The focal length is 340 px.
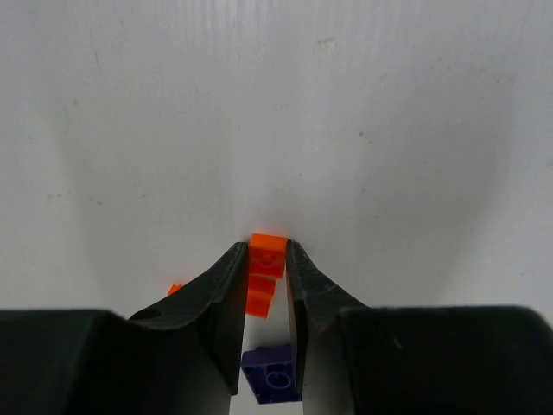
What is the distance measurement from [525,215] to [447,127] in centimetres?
5.0

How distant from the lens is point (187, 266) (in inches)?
6.37

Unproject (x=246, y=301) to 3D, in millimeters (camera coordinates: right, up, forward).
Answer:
(-15, -41, 155)

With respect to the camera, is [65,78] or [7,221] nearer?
[65,78]

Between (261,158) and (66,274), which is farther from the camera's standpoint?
(66,274)

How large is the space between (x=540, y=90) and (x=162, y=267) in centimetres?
16.7

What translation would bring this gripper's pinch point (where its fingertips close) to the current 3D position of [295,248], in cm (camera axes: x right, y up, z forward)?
(1.2, 0.2, -1.7)

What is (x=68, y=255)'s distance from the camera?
0.548 feet

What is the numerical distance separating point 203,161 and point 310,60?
0.056m

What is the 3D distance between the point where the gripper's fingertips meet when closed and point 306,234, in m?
0.019

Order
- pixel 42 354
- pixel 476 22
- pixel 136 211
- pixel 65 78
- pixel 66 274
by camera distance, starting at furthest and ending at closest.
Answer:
pixel 66 274
pixel 136 211
pixel 65 78
pixel 476 22
pixel 42 354

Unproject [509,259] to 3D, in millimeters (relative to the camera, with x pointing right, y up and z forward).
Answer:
(98, -20, 142)

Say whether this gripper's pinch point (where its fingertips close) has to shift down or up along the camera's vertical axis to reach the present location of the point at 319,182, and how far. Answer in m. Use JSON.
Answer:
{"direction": "up", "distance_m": 0.028}

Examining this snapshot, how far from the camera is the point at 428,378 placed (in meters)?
0.030

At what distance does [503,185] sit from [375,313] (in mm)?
122

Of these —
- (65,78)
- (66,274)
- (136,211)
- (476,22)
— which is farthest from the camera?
(66,274)

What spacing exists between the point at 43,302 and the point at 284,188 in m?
0.152

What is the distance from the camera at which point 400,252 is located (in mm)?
146

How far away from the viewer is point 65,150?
141 mm

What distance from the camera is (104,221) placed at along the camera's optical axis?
0.510ft

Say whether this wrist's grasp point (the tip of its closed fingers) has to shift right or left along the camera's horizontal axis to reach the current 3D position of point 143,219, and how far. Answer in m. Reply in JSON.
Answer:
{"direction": "left", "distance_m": 0.056}

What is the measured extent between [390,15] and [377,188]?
60 mm

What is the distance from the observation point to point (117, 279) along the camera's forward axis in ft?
0.560

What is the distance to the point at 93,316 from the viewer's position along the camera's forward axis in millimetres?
38

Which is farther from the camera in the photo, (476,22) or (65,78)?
(65,78)

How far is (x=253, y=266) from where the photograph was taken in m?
0.149

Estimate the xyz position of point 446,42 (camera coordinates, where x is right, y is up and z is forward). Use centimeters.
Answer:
(5.4, 5.5, 10.9)
